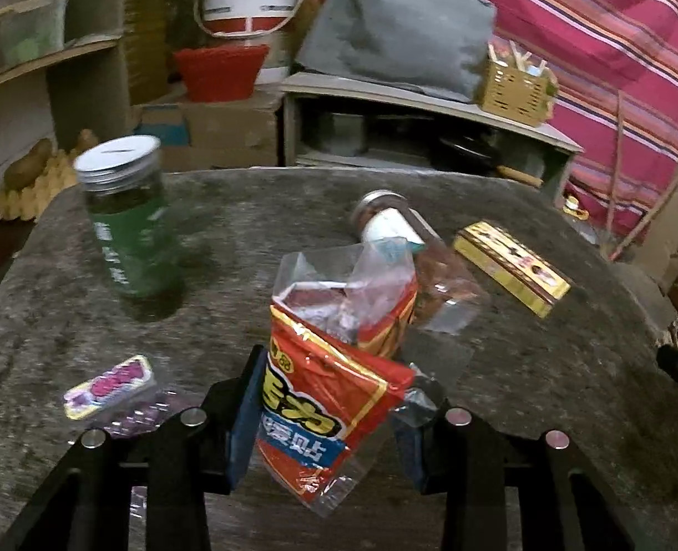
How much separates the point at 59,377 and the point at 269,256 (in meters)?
0.21

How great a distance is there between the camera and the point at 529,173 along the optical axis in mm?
818

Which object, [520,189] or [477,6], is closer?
[520,189]

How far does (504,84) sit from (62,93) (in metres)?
1.08

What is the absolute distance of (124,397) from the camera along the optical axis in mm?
176

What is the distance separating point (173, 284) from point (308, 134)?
0.74 m

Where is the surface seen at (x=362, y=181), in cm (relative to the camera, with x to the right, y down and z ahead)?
(3.0, -11.7, 41.8)

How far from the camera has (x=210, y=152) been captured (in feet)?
2.18

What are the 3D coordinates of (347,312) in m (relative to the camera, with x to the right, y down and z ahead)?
(0.002, 0.010, 0.093)

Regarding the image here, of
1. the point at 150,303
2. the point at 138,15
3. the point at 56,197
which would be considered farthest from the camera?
the point at 138,15

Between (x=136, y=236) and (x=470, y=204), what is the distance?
0.38 metres

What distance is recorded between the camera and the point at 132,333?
0.737 ft

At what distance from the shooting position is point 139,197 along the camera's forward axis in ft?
0.60

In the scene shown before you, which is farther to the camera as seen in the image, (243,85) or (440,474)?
(243,85)

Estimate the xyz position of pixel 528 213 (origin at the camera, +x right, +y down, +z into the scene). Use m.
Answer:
(0.265, -0.085, 0.421)

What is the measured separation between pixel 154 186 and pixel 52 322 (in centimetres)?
15.8

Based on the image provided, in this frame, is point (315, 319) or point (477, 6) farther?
point (477, 6)

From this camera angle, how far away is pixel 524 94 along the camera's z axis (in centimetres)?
66.1

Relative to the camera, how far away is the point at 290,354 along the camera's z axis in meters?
0.08

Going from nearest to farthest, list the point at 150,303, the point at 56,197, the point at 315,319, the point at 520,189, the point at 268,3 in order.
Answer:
the point at 315,319 → the point at 150,303 → the point at 56,197 → the point at 520,189 → the point at 268,3

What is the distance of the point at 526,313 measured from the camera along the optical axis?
28.1 centimetres

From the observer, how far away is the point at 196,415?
7.4 cm

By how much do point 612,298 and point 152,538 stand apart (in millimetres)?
437
